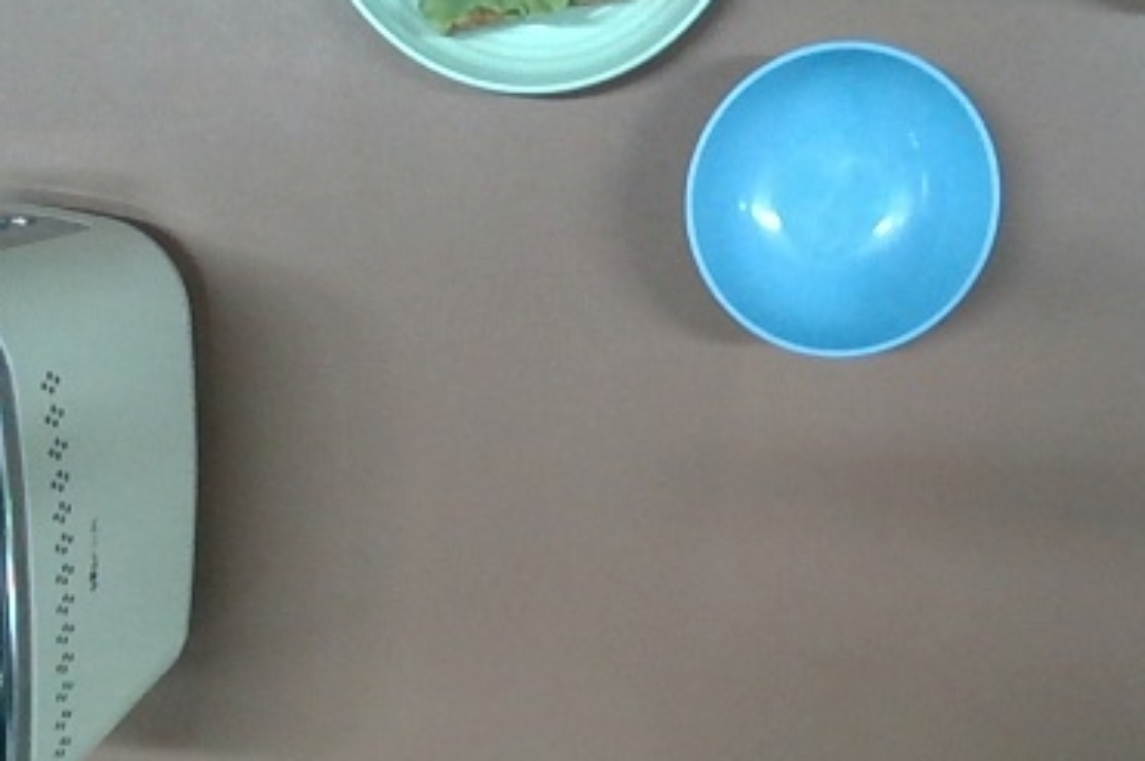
If you ran np.flipud on the photo, which side would the blue bowl at pixel 846,174 appear on, right or left?
Right.
Suppose a fan blew on the blue bowl at pixel 846,174 from the side that faces away from the centre of the picture. Which way would it get pushed, right or left?
Left.
